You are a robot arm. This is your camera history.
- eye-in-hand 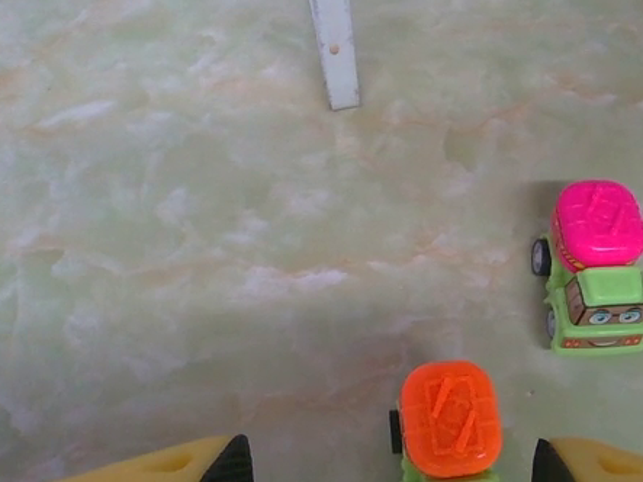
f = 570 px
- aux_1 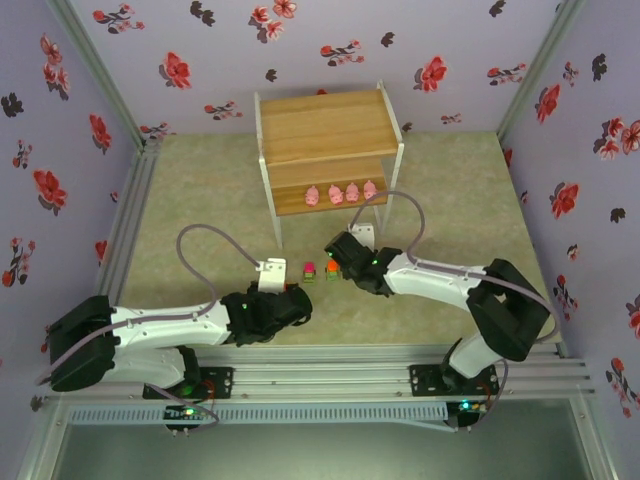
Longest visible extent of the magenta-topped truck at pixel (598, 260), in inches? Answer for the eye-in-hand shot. 2.2 inches.
